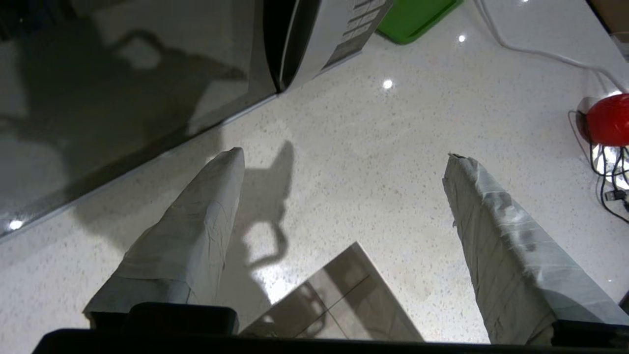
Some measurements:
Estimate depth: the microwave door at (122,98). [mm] ~195 millimetres
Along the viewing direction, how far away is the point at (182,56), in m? ~0.191 metres
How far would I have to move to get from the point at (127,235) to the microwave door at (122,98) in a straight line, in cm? ~17.5 centimetres
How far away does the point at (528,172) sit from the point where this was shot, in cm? ~45.6 centimetres
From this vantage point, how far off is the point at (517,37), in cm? ~50.3 centimetres
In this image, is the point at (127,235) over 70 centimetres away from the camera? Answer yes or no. no
